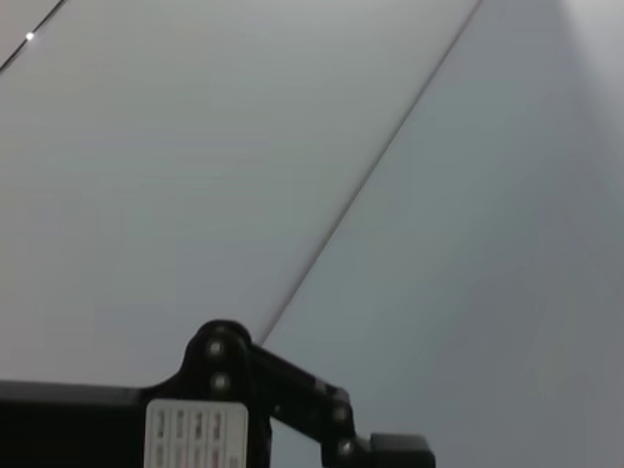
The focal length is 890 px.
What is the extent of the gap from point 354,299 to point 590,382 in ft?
0.883

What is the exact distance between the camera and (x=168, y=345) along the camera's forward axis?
0.839 metres

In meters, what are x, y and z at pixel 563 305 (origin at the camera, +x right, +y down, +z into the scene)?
(0.190, 0.054, 0.693)

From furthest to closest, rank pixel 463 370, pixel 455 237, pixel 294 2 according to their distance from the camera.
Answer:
pixel 294 2
pixel 455 237
pixel 463 370

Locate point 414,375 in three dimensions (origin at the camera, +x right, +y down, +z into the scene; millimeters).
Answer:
(83, 115, 744)

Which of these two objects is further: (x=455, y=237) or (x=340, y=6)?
(x=340, y=6)

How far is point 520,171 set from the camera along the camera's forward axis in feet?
2.679

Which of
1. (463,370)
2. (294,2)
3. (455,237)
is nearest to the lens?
(463,370)

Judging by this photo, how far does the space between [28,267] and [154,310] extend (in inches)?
4.98

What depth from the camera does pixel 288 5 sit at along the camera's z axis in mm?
934

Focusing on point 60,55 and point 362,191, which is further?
point 362,191

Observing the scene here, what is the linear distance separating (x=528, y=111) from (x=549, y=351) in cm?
28.1

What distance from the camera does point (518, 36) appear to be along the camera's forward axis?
958mm

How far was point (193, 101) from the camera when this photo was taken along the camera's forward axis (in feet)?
2.863

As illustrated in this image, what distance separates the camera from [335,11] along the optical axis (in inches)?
37.91

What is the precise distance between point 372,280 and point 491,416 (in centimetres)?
21.8

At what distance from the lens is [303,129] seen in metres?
0.936

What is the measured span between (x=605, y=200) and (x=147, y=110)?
41.8cm

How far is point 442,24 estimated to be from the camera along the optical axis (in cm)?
103.1

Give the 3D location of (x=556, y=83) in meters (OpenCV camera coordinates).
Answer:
(0.234, -0.145, 0.866)

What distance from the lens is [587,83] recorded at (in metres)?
0.837

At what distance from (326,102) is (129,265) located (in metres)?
0.283
